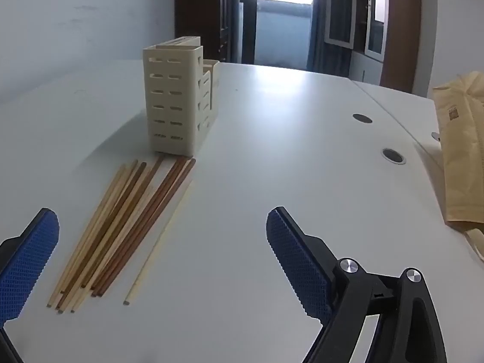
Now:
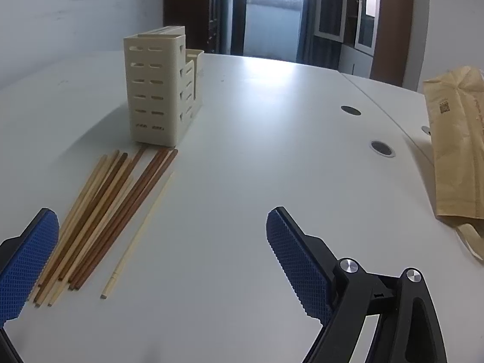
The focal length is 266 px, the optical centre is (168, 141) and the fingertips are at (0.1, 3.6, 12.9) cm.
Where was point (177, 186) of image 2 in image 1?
[196, 195]
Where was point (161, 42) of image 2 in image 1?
[180, 54]
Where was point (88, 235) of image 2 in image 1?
[110, 243]
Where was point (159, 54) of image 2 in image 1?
[178, 66]
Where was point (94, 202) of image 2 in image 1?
[114, 211]
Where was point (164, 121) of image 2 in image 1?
[183, 131]
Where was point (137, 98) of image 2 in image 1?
[156, 108]
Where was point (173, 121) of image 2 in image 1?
[191, 131]
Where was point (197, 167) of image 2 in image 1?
[214, 177]
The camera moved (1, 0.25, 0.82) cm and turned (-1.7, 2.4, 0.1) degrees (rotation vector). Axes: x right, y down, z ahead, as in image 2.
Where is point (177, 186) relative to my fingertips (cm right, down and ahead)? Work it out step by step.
Match in image 1: (196, 195)
Lens distortion: small
Corrected for the turn = (196, 195) rotated by (1.7, -2.4, -0.1) degrees = (185, 187)
Disparity in x = 185 - 177 = 8 px, too small to triangulate
Depth by eye ≈ 32.2 cm
Right of the camera = (x - centre x) * depth / focal length = (177 - 168) * 32.2 / 266 = 1.1 cm
Down from the camera = (y - centre y) * depth / focal length = (186 - 141) * 32.2 / 266 = 5.4 cm
From the fingertips = (right, down, depth) - fingertips = (1.1, 5.4, 32.2) - (0.1, 3.6, 12.9) = (1.0, 1.8, 19.3) cm
Between the fingers? no
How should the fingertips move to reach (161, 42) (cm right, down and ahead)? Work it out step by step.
Match in image 1: (180, 54)
Lens distortion: small
Corrected for the turn = (180, 54) rotated by (1.7, -2.4, -0.1) degrees = (169, 45)
Disparity in x = 169 - 161 = 8 px, too small to triangulate
Depth by eye ≈ 32.4 cm
Right of the camera ≈ -0.9 cm
Down from the camera ≈ -12.7 cm
From the fingertips = (right, down, depth) - fingertips = (-0.9, -12.7, 32.4) - (0.1, 3.6, 12.9) = (-1.0, -16.3, 19.5) cm
Between the fingers? no
